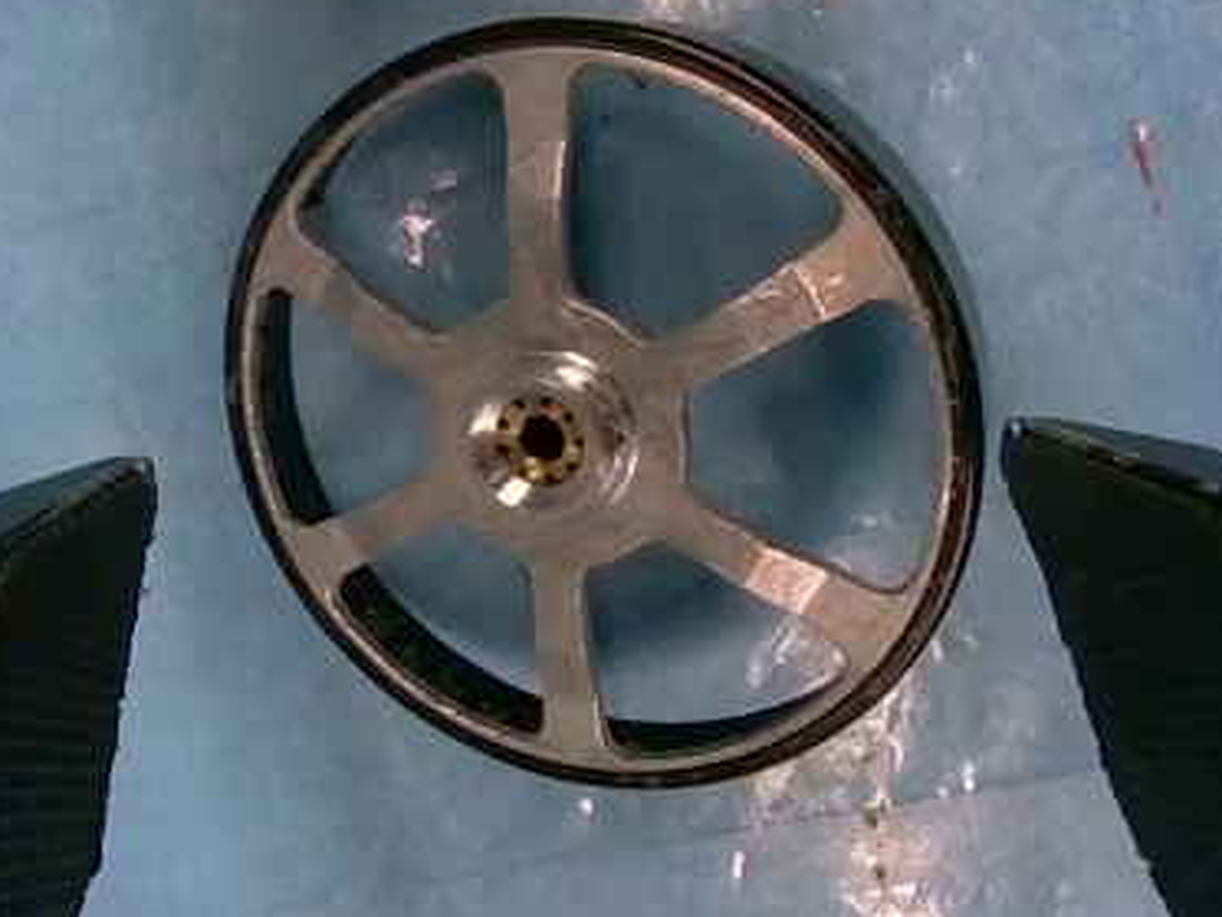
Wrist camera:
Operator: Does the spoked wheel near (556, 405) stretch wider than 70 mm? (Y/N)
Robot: Y
